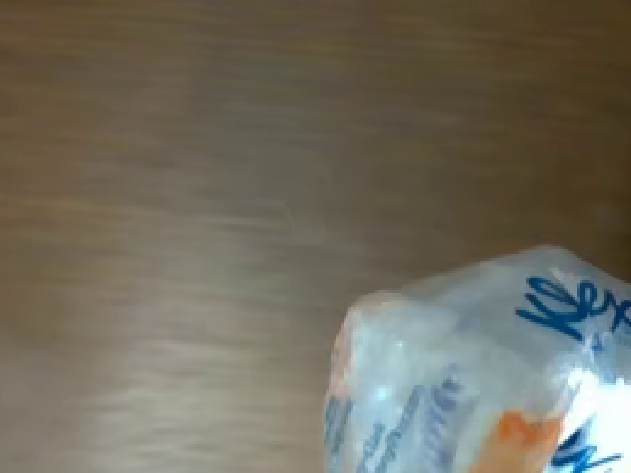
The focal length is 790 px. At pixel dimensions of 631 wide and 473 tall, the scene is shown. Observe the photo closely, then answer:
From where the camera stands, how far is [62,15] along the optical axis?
5.66 inches

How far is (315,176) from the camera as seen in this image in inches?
5.43

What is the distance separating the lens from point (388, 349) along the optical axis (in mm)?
82

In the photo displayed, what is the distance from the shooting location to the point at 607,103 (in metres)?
0.115

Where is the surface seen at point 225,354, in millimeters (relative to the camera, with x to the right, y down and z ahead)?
(-17, 24, 161)

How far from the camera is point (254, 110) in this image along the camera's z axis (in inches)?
5.41

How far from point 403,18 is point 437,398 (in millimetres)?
67

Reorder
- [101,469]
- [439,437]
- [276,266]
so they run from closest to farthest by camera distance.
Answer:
[439,437]
[276,266]
[101,469]

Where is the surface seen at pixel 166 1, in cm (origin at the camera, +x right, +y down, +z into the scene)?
(-2.3, -3.8, 13.5)

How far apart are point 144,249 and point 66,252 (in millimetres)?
18

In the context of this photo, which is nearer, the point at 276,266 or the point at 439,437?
the point at 439,437

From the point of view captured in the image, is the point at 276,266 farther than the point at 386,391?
Yes

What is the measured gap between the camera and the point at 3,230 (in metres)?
0.168

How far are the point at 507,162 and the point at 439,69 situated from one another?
0.059 ft

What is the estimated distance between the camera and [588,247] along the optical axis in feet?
0.409

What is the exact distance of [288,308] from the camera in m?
0.151

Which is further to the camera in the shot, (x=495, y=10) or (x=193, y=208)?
(x=193, y=208)

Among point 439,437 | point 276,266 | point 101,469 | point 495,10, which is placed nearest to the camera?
point 439,437

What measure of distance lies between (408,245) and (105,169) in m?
0.058

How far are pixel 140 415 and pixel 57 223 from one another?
0.045m

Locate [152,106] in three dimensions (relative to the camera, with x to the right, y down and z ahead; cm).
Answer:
(-2.7, -2.2, 14.4)

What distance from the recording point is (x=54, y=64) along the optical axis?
14.8 centimetres

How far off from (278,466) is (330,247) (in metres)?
0.054
